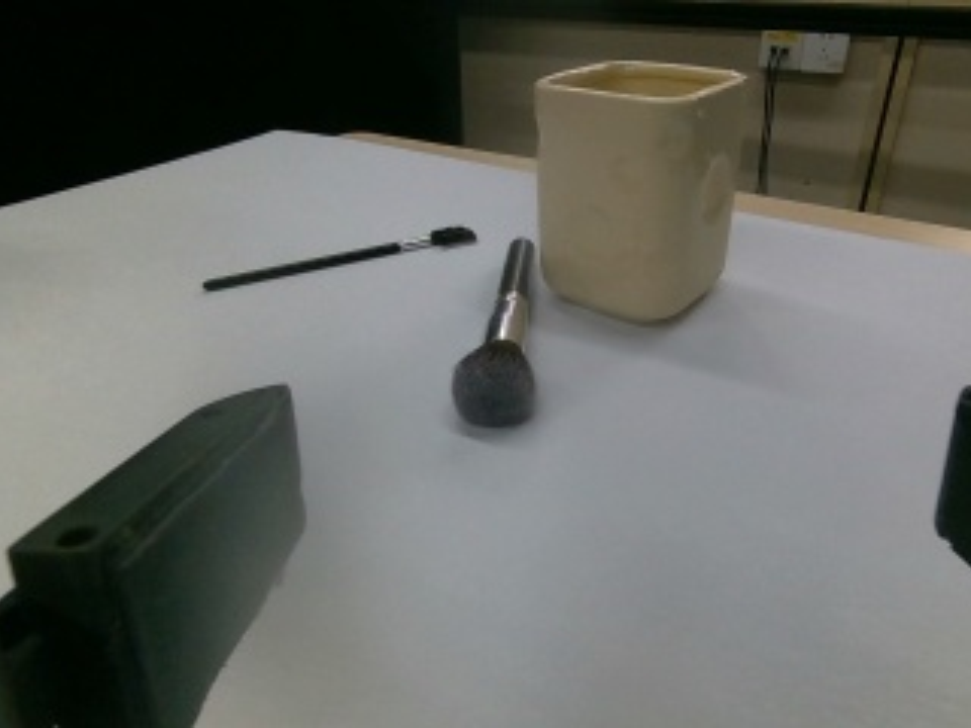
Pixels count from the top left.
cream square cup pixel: <638, 189>
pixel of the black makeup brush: <502, 347>
